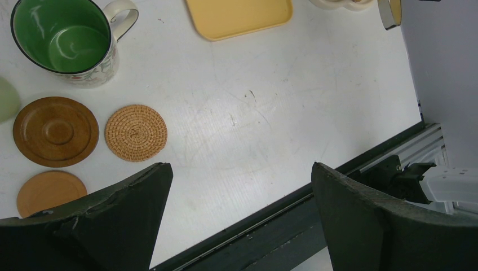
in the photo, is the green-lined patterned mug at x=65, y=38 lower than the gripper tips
no
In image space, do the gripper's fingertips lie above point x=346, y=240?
yes
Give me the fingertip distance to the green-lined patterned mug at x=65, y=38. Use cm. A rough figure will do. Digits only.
39
